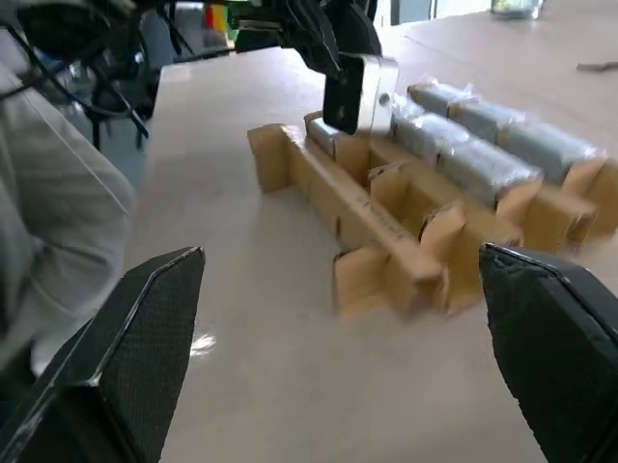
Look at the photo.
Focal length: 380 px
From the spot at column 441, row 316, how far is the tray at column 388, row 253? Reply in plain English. My estimate is 4.2 cm.
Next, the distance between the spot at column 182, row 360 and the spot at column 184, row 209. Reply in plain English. approx 21.5 cm
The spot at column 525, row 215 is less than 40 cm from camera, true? yes
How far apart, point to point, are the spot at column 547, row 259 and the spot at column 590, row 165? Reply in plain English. That's roughly 16.0 cm.
